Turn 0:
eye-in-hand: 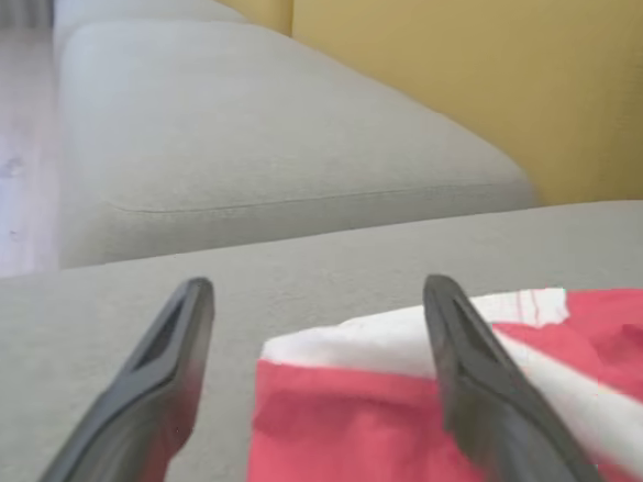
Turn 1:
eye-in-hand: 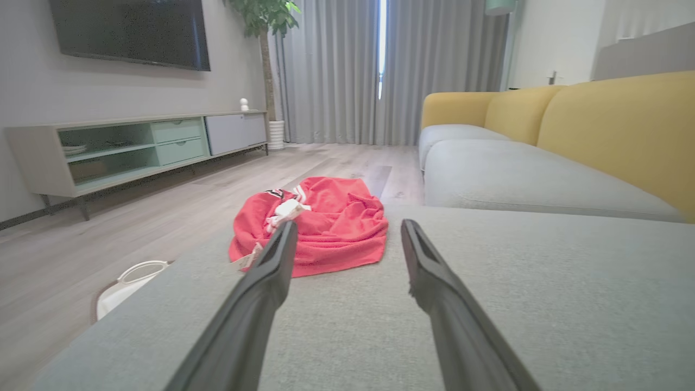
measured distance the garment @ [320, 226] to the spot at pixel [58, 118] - 204.9 centimetres
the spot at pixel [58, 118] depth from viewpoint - 145.6 centimetres
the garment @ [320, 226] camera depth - 37.7 centimetres
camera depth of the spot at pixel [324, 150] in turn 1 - 338.4 centimetres
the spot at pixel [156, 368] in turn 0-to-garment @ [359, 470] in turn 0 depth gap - 8.3 centimetres
